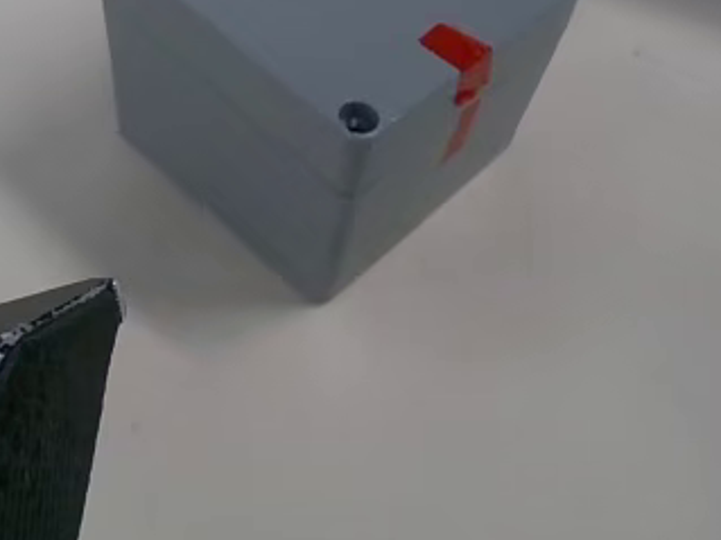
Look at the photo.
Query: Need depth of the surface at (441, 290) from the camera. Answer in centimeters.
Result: 21.2 cm
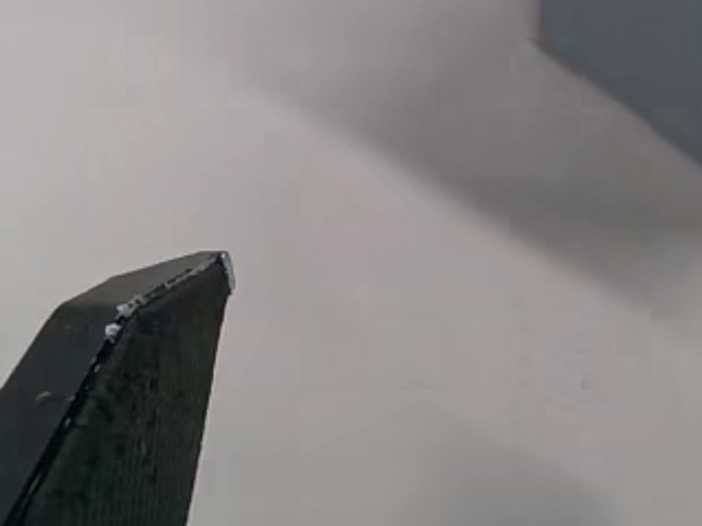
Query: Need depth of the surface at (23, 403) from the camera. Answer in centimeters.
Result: 6.9 cm
